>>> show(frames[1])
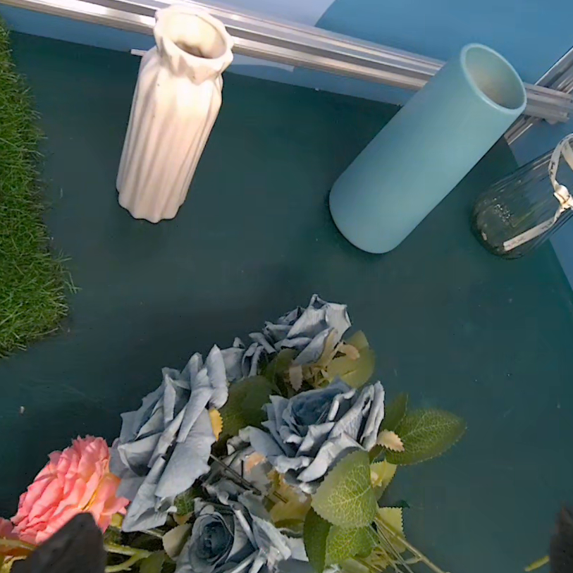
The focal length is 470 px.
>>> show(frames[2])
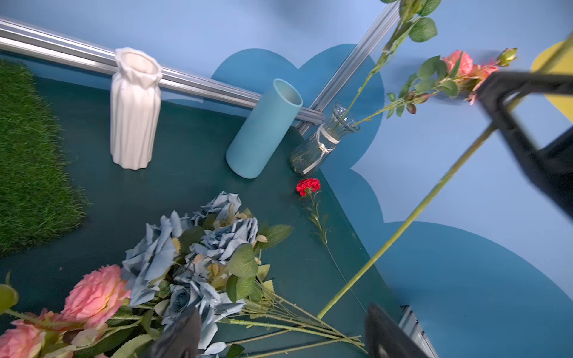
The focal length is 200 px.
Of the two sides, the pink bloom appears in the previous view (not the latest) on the left.
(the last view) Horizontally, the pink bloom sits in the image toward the right.
